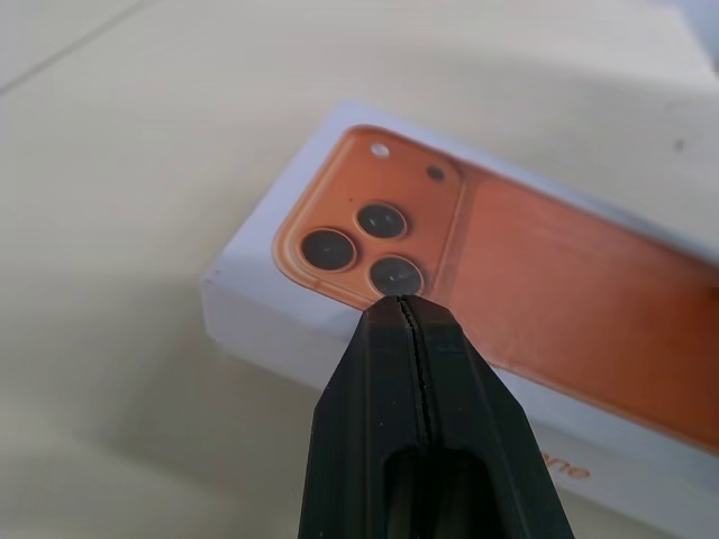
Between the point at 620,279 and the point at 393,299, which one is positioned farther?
the point at 620,279

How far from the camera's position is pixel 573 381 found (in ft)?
0.332

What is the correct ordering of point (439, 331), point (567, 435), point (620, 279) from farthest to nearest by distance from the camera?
1. point (620, 279)
2. point (567, 435)
3. point (439, 331)

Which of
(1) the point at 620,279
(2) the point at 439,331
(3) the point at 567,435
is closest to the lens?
(2) the point at 439,331

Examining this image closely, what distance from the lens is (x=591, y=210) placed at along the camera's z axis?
0.448 ft

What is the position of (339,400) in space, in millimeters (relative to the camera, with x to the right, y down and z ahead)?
(-3, 19, 66)

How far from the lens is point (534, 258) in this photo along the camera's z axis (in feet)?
0.394

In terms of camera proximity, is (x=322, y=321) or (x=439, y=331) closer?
(x=439, y=331)

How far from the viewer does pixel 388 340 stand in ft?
0.239

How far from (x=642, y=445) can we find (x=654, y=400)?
13 millimetres

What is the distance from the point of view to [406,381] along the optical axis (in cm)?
6.5

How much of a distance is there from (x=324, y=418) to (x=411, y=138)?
0.331 ft

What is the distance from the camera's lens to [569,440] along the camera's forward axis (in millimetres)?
96

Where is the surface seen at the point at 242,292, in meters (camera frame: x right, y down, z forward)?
(-0.027, 0.005, 0.101)

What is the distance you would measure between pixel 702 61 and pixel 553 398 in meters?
0.416

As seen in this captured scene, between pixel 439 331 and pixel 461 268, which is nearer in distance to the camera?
pixel 439 331

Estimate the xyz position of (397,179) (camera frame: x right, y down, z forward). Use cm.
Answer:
(1.1, -2.6, 12.7)

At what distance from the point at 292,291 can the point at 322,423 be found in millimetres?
44

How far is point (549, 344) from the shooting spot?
10.6 cm

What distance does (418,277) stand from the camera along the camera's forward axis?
111 millimetres

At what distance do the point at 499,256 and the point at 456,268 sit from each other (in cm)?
1.4

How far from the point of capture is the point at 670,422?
100mm

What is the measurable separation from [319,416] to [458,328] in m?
0.028
